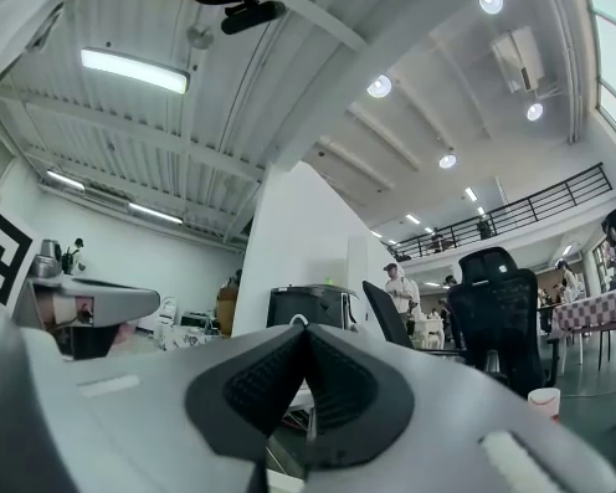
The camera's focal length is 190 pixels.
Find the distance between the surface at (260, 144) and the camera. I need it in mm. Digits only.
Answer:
1983
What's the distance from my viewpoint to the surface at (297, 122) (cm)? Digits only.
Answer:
152.2
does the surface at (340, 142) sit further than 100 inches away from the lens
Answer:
yes
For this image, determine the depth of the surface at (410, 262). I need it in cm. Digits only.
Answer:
584.5
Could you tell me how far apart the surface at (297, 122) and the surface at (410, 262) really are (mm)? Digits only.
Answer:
5843
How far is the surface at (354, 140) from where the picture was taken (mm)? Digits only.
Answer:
5447
